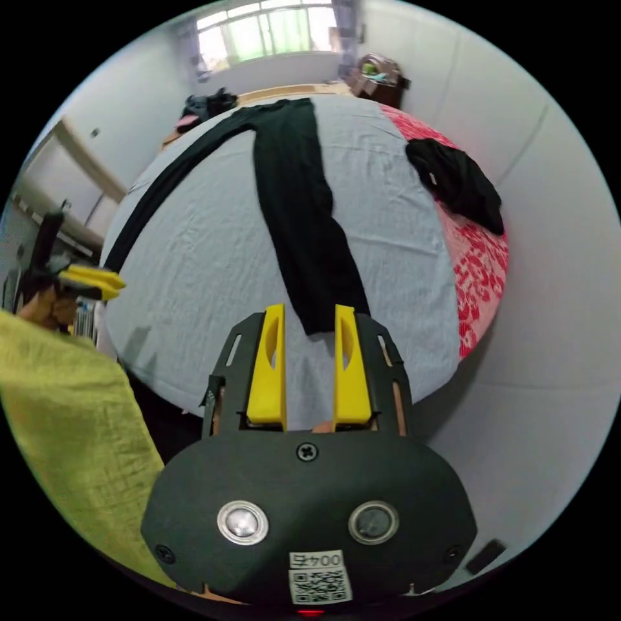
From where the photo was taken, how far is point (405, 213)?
0.29 m

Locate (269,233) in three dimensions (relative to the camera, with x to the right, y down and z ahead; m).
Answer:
(-0.071, -0.145, 0.295)

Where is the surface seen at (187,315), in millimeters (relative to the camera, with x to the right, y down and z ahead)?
(-213, 0, 271)

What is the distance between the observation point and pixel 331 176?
323 mm

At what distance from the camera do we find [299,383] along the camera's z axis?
0.24m

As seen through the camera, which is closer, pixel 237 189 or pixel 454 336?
pixel 454 336

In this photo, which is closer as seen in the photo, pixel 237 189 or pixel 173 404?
pixel 173 404

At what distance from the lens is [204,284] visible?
281 millimetres

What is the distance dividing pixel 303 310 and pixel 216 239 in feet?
0.73

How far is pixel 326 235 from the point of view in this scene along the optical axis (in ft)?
0.94

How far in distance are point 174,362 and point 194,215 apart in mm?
319

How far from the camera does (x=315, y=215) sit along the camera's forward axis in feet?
0.97

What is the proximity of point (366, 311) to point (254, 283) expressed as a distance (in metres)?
0.18

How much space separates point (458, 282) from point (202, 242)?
494 millimetres

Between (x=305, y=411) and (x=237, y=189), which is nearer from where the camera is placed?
(x=305, y=411)

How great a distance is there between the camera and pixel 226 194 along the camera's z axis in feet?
1.08

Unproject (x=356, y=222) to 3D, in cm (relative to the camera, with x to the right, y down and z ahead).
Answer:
(8.5, -16.8, 29.2)

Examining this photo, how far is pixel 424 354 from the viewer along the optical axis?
238 millimetres

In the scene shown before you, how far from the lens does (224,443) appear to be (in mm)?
45

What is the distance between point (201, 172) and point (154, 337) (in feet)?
1.54

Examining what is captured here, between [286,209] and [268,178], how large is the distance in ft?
0.37
